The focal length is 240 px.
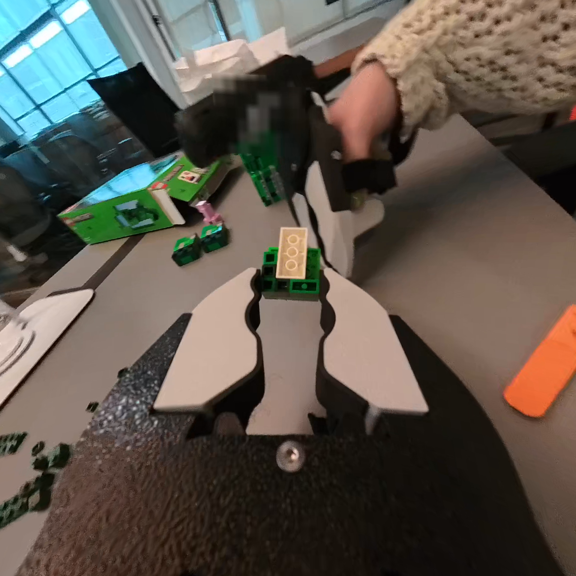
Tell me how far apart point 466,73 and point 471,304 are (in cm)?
16.7

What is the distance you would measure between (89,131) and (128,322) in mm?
4113

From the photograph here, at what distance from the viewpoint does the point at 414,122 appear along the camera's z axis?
18.9 centimetres

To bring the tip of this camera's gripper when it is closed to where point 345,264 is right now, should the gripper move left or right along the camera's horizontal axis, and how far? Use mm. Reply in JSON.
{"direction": "right", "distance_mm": 45}

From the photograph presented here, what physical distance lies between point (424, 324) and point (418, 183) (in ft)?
0.656

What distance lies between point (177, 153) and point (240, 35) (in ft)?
13.174

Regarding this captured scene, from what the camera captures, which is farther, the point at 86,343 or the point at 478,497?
the point at 86,343

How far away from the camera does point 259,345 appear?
8.0 centimetres

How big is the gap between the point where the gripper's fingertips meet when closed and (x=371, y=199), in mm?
106

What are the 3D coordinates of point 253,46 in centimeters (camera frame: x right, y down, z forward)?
(-8.7, -60.9, 61.0)

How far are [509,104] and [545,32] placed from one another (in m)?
0.042

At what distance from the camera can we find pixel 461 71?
17.5cm

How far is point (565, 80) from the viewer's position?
0.540 ft

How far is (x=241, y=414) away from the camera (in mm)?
73

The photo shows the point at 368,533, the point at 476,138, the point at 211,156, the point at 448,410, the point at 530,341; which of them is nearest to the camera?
the point at 368,533

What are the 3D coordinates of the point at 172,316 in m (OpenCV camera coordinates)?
(-0.130, 0.032, 0.271)

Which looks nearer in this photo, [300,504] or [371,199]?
[300,504]

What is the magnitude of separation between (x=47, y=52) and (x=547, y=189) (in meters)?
6.016

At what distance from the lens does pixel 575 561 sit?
0.294ft

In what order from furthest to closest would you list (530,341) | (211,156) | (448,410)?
(211,156), (530,341), (448,410)

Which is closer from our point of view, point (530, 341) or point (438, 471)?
point (438, 471)

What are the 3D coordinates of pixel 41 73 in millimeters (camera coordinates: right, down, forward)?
(-3819, -3327, 3741)

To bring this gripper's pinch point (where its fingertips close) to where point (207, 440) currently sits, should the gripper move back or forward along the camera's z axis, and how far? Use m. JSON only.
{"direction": "back", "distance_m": 0.092}

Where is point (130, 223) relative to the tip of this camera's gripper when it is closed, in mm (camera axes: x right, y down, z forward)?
(-302, -115, 320)

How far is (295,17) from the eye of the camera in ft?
9.734

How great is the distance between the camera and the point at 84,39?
3.349 m

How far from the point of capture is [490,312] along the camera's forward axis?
16.0 centimetres
